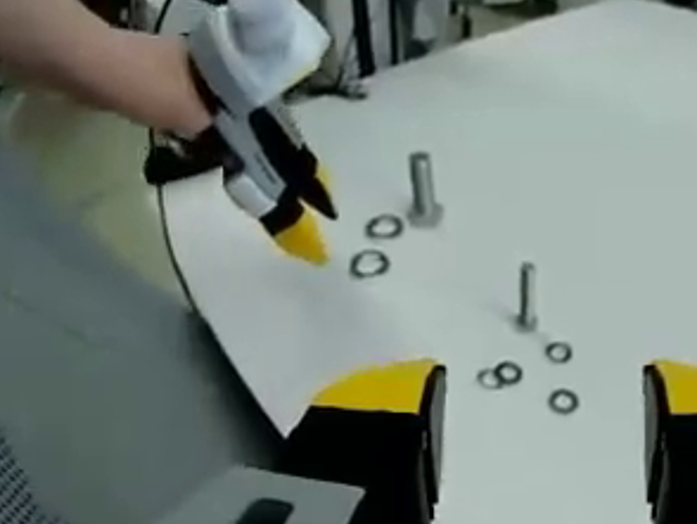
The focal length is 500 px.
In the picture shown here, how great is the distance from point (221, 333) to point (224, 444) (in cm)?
10.2

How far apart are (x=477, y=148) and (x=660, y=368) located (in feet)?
1.595

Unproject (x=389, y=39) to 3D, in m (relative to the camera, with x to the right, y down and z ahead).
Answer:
(0.158, -1.019, 2.156)

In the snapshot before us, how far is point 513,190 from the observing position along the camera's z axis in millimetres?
474

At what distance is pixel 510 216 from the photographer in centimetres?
44.4

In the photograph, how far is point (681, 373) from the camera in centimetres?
9.0

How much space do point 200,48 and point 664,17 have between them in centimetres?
105.8

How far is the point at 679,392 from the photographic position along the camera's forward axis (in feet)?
0.279

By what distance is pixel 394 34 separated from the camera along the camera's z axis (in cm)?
213.4

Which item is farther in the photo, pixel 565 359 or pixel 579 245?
pixel 579 245

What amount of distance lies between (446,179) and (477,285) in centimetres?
16.0

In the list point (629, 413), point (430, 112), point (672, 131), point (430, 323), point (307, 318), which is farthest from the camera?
point (430, 112)

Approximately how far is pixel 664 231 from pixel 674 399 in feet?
1.216

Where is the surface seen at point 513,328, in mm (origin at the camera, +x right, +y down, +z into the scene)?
(117, 51, 351)

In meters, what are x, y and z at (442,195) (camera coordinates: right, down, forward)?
(0.093, -0.066, 0.489)

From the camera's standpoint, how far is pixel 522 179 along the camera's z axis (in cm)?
48.4

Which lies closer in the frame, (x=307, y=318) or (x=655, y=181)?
(x=307, y=318)

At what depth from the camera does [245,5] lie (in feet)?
0.843

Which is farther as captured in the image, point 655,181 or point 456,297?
point 655,181

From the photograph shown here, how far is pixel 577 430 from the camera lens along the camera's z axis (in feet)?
0.912

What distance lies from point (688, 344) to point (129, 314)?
0.445 metres

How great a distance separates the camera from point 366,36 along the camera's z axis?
38.70 inches

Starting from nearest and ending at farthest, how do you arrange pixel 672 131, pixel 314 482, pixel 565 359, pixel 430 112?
pixel 314 482 < pixel 565 359 < pixel 672 131 < pixel 430 112
